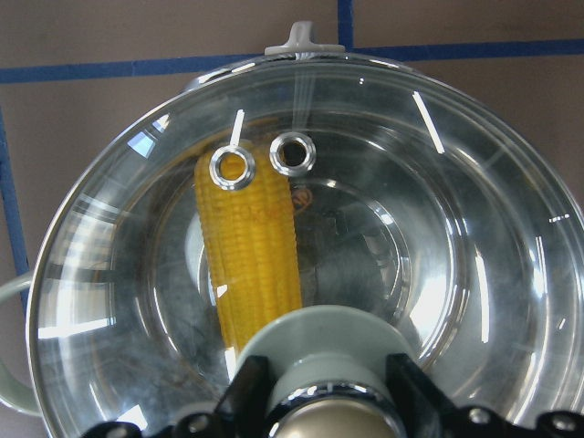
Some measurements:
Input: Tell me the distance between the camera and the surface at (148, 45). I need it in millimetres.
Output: 277 mm
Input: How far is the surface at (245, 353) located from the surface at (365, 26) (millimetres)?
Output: 229 mm
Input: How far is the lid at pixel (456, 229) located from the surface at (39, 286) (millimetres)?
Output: 206 mm
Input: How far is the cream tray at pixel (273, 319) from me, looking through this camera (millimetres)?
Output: no cream tray visible
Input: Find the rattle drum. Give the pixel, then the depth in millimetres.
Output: not in view
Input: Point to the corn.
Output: (255, 265)
